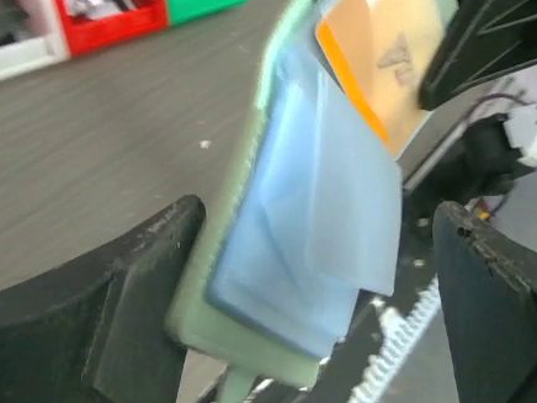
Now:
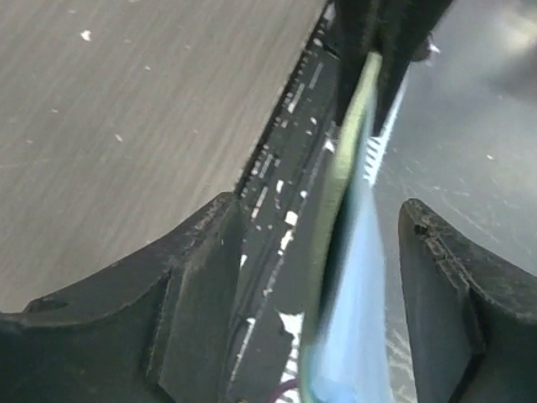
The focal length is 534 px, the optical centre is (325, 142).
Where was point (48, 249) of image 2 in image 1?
hidden
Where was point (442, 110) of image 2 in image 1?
hidden
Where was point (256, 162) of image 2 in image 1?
hidden
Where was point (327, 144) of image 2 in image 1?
[375, 301]
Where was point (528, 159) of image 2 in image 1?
out of view
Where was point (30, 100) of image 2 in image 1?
[144, 182]
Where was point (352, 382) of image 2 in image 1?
out of view
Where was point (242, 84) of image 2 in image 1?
hidden
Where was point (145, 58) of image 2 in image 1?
hidden
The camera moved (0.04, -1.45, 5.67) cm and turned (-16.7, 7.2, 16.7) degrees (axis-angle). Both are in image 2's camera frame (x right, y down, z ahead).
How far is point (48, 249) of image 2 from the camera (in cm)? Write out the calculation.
Match in image 1: hidden, so can't triangulate
Depth by eye ≈ 42.6 cm
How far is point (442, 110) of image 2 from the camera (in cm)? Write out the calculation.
Match in image 1: hidden, so can't triangulate
Depth by eye ≈ 68.0 cm
